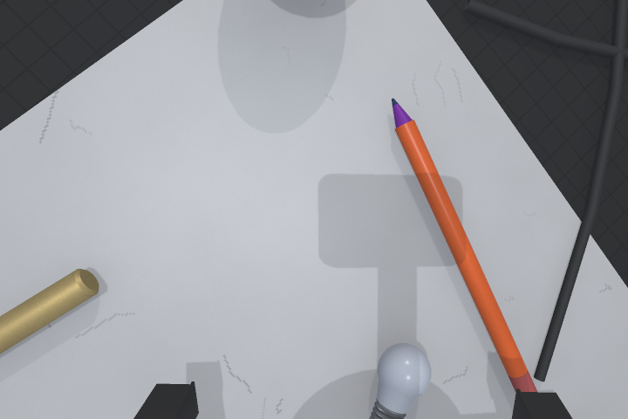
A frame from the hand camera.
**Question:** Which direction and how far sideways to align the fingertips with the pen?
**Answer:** Right by 1.6 in.

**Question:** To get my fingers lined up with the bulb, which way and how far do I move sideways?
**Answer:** Right by 0.6 in.

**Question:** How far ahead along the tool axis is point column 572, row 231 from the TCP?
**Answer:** Approximately 2.1 in.

